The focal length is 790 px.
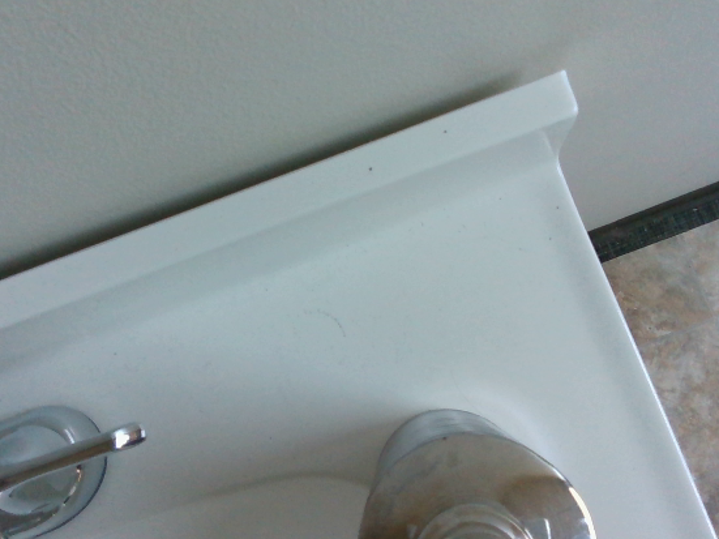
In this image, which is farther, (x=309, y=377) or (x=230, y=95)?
(x=309, y=377)

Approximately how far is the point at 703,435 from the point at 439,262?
1154 mm

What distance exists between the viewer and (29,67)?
0.198 m

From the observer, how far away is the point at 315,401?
344 millimetres

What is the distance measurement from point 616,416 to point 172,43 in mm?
242

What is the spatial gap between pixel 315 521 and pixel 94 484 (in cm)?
9.4

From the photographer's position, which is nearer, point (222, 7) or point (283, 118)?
point (222, 7)

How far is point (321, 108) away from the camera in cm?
27.5

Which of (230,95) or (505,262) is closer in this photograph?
(230,95)

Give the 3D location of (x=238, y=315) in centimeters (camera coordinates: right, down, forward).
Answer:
(-5.3, 2.0, 34.6)

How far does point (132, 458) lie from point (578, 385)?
0.635ft

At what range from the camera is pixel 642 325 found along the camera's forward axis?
133.7 cm

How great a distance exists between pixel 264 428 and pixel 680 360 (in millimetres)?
1153

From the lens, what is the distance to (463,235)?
0.350 metres

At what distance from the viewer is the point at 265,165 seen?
0.999ft

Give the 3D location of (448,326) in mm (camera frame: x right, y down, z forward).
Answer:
(39, 25, 346)

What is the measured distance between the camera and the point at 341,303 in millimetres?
347

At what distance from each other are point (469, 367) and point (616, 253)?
104.2 centimetres

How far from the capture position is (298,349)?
34.5 cm

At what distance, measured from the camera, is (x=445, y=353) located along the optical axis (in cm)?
34.6

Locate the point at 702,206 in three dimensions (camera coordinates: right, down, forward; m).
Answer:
(0.560, -0.103, 1.318)
